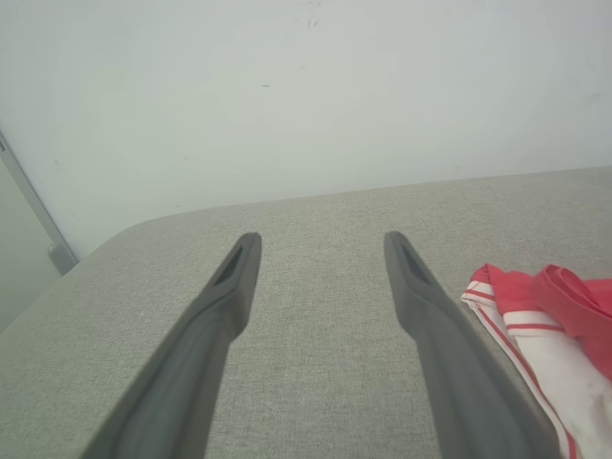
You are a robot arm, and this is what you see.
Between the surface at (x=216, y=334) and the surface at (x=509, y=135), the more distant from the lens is the surface at (x=509, y=135).
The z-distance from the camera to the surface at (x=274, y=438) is 20 cm.
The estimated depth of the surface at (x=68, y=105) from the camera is 67 cm.
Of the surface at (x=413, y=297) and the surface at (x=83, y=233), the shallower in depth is the surface at (x=413, y=297).
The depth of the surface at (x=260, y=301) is 30 cm.
